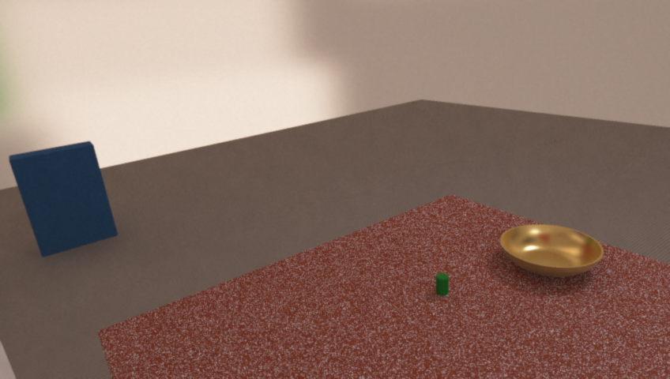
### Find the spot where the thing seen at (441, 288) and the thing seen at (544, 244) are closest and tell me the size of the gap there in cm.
Around 10 centimeters.

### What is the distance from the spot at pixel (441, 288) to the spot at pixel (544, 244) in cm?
Around 22 centimeters.

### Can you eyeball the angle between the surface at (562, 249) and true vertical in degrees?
Around 59 deg.

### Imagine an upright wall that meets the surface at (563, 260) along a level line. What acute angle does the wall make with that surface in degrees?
Around 90 deg.

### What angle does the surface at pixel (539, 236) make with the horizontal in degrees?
Around 49 deg.

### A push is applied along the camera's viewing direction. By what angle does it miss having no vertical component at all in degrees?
Around 20 deg.

